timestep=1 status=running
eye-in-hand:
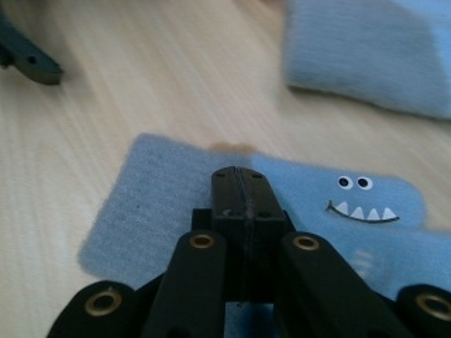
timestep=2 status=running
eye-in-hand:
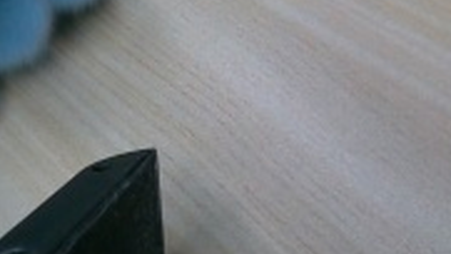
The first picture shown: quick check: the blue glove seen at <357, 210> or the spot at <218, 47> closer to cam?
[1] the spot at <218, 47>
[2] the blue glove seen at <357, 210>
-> 2
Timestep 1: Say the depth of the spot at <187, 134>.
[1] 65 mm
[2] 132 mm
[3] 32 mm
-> 2
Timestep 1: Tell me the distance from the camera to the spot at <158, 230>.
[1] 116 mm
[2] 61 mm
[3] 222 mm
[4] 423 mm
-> 1
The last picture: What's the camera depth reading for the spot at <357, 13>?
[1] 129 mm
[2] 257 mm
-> 1
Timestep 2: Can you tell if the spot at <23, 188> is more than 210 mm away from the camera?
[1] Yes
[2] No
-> 2
